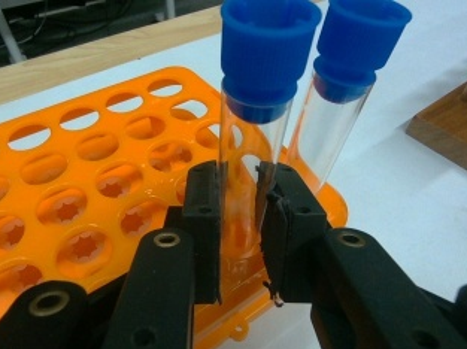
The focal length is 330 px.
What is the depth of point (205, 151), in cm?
13.5
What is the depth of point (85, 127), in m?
0.15
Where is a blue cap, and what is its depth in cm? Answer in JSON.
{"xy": [255, 72], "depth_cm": 5.3}
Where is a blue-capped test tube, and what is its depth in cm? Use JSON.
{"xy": [366, 23], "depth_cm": 5.2}
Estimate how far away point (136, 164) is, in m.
0.13
